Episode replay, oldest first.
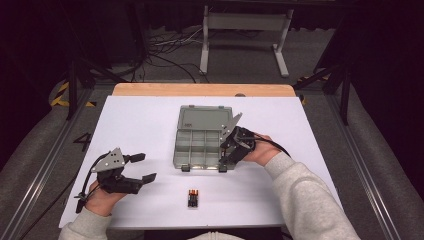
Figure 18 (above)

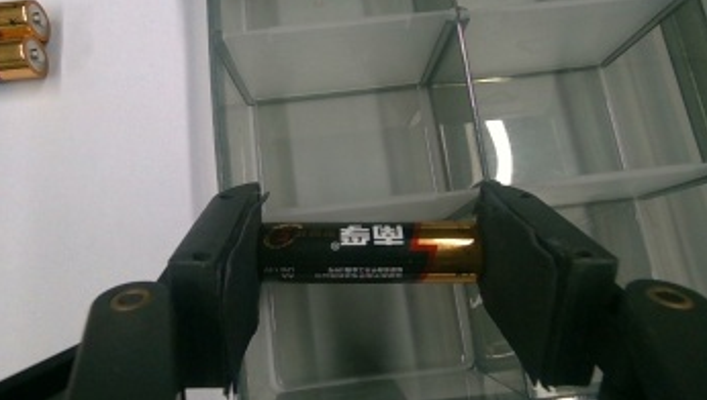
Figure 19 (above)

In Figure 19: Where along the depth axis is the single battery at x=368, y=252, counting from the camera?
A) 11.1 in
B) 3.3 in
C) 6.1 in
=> B)
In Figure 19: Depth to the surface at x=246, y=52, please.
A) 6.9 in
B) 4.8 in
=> B)
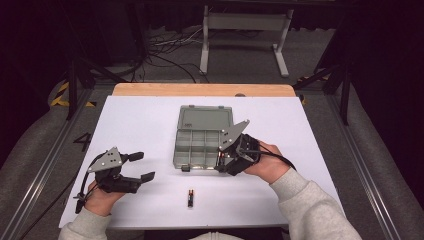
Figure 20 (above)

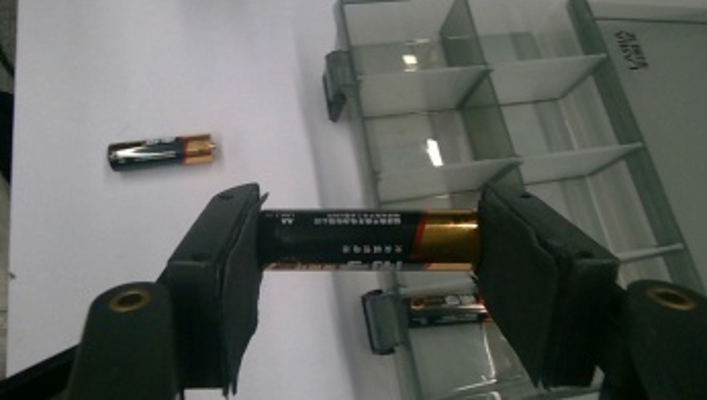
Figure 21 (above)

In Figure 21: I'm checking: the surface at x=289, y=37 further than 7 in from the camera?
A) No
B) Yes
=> B)
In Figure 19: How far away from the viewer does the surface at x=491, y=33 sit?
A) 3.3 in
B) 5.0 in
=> B)
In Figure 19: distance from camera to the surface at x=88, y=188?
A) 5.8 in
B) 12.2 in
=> A)
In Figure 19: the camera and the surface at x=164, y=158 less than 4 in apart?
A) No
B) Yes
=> A)
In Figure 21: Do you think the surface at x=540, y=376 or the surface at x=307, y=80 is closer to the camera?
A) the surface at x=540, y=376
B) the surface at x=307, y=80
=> A)
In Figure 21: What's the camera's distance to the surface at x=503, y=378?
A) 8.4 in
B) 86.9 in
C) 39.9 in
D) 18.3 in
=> A)
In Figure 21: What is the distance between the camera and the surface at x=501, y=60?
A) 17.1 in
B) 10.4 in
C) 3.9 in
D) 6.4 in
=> B)
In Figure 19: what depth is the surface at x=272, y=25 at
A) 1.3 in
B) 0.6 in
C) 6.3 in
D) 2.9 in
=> C)
